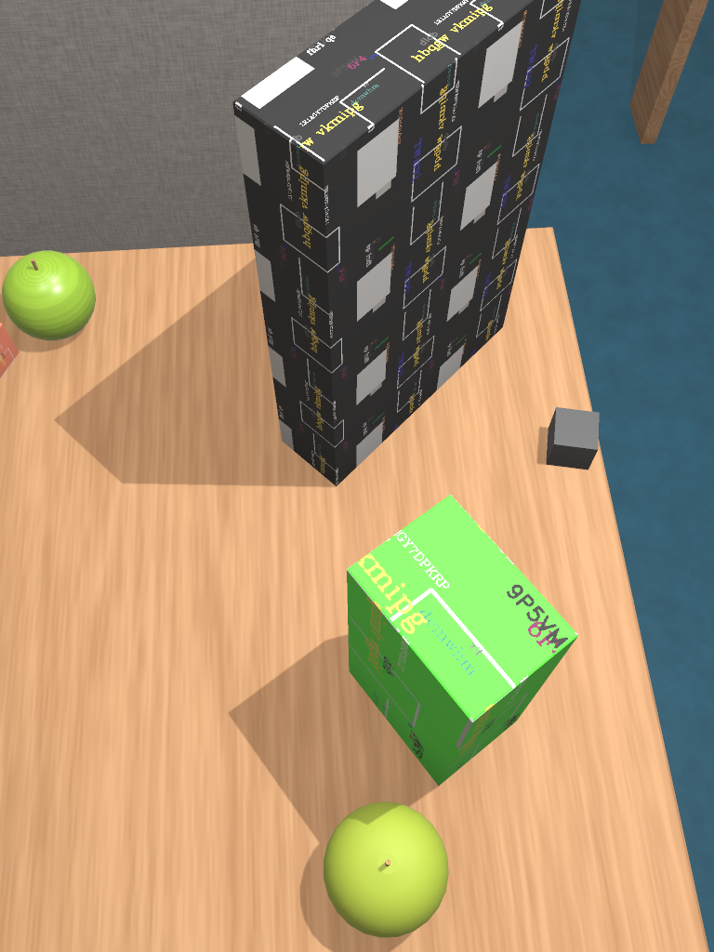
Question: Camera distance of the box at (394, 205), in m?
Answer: Depth: 0.449 m.

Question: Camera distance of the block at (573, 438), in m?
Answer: Depth: 0.630 m.

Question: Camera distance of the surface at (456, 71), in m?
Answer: Depth: 0.413 m.

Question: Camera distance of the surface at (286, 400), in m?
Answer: Depth: 0.598 m.

